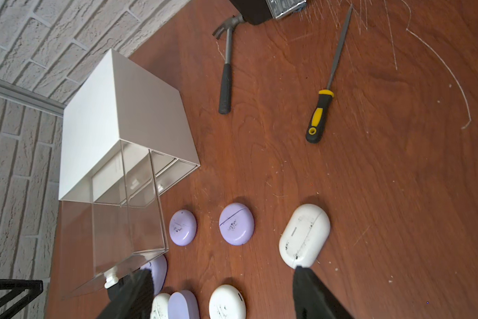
The camera depth at the oval white case seen at x=305, y=234 is 241 mm.
At its longest, the oval white case seen at x=305, y=234 measures roughly 66 mm.
In camera coordinates, the yellow-handled screwdriver seen at x=319, y=117 has a depth of 274 mm.
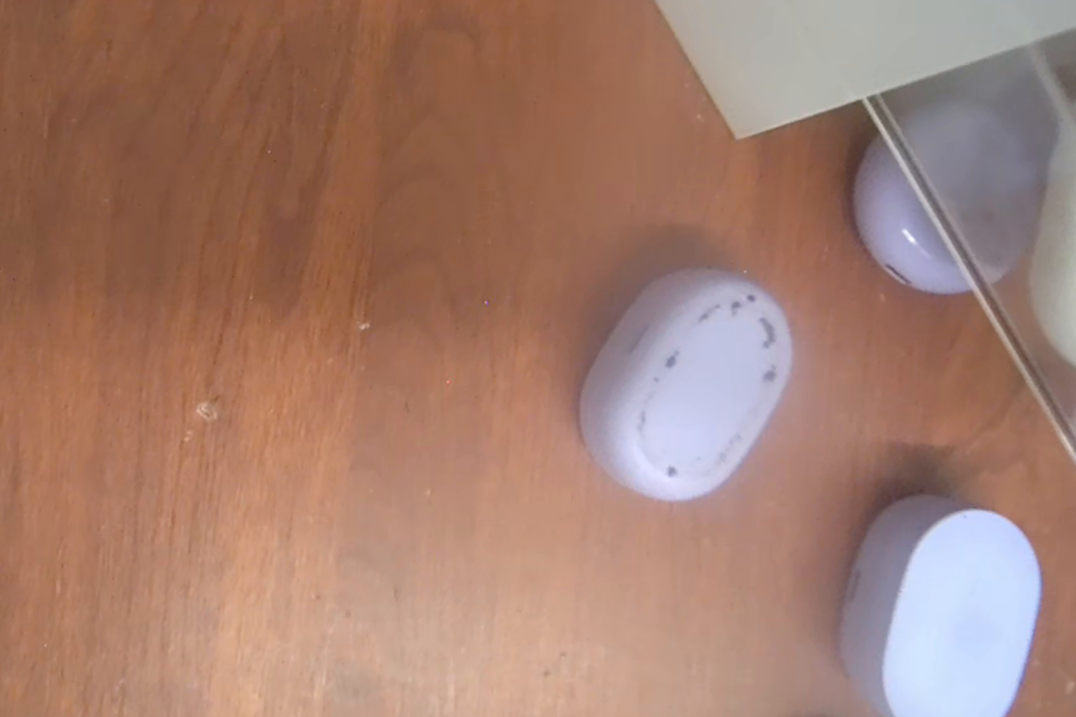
The camera depth at the lavender oval case seen at x=681, y=396 is 205 mm.
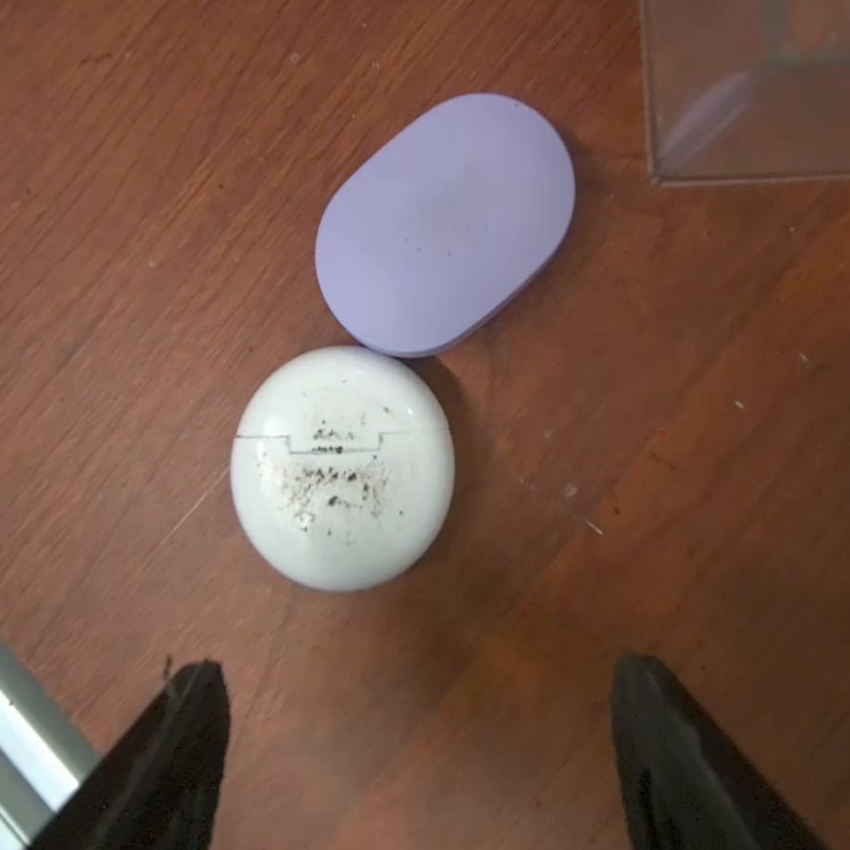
The camera depth at the round lavender case seen at x=446, y=220 is 131 mm.
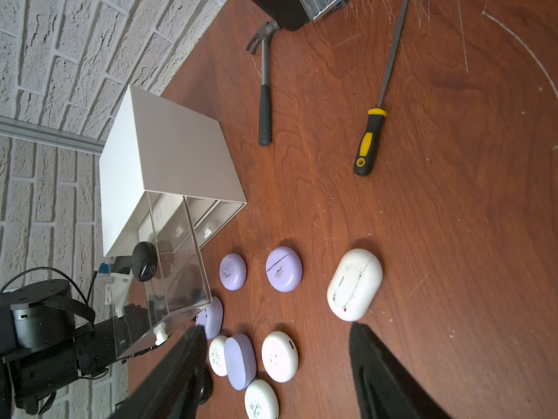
The camera depth at the oval white case seen at x=359, y=274 is 212 mm.
